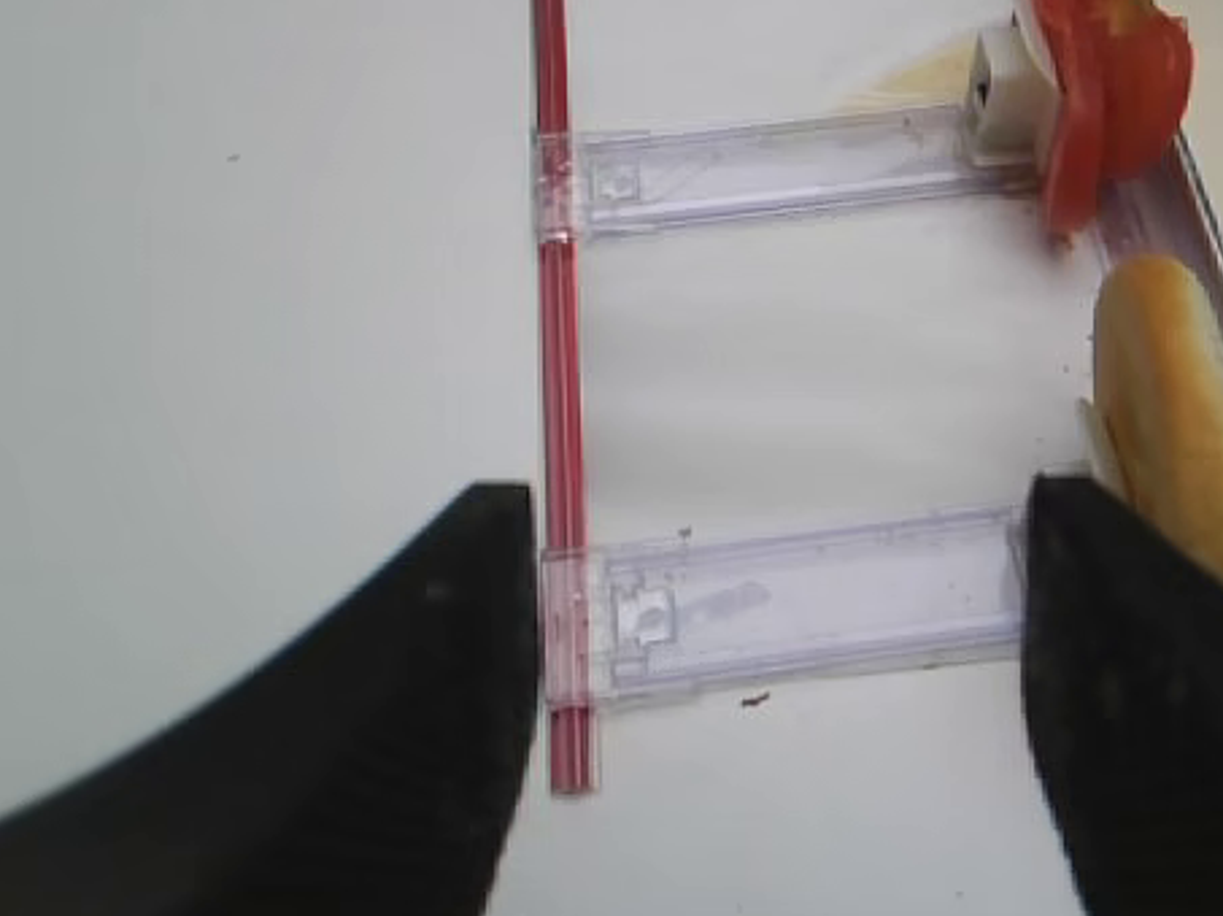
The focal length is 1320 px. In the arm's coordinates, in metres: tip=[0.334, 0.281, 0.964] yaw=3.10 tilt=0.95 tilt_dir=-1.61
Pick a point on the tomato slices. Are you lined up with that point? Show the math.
Tomato slices: pixel (1102, 71)
Spot straight below the gripper: (775, 907)
Gap right in the image ≈ 0.092 m
Gap up in the image ≈ 0.202 m
Image right, in the arm's axes = (cos(yaw), sin(yaw)) = (cos(3.10), sin(3.10)) = (-0.999, 0.042)
Image up, in the arm's axes = (-sin(yaw), cos(yaw)) = (-0.042, -0.999)
Move = gap right * image right + gap up * image up = 0.092 * (-0.999, 0.042) + 0.202 * (-0.042, -0.999) = (-0.100, -0.198) m
Target = tip + move = (0.334, 0.281) + (-0.100, -0.198) = (0.234, 0.083) m
Distance to move = sqrt((-0.100)^2 + (-0.198)^2) = 0.222 m
Lined up (within 0.02 m)? 0.222 >= 0.02, so no
